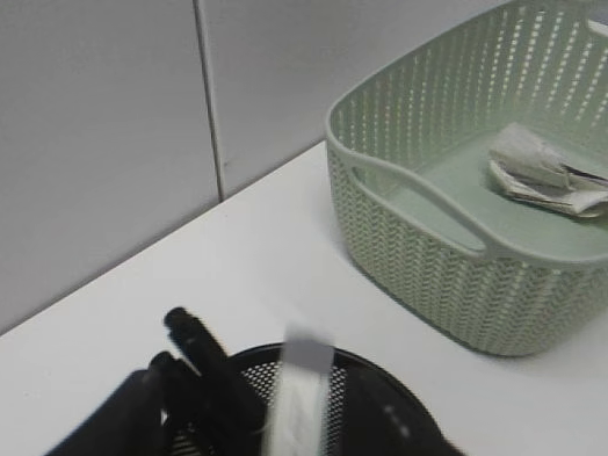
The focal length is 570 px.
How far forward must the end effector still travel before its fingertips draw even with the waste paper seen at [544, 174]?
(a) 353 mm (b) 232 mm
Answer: (b) 232 mm
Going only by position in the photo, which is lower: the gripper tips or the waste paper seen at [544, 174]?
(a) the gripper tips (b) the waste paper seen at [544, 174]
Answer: (a) the gripper tips
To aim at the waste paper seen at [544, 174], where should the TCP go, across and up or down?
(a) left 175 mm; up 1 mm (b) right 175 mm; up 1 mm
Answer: (b) right 175 mm; up 1 mm
